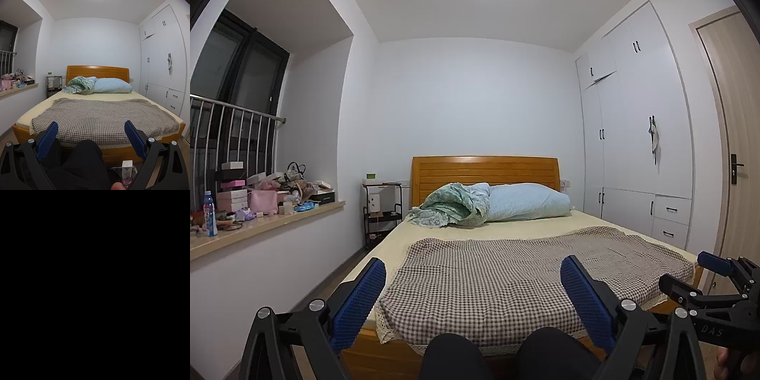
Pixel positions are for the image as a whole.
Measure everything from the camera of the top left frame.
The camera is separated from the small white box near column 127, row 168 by 0.46 meters.
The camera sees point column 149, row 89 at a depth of 2.02 meters.
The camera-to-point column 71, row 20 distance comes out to 2.02 meters.
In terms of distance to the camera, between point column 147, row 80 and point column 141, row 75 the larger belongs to point column 141, row 75.
